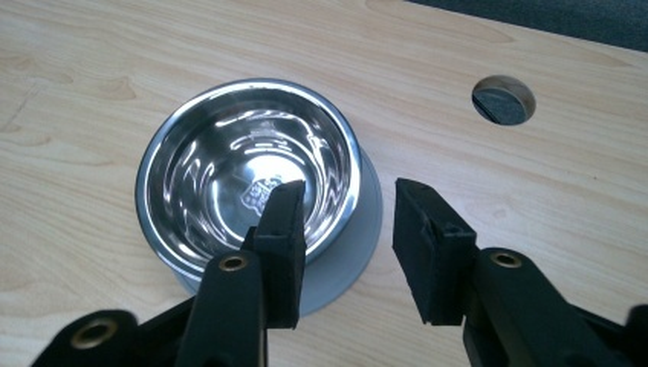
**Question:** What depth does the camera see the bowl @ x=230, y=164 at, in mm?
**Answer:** Around 243 mm.

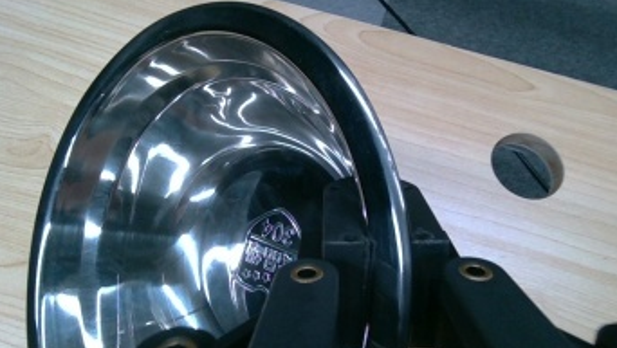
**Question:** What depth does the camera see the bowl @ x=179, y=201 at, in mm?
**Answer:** Around 169 mm.

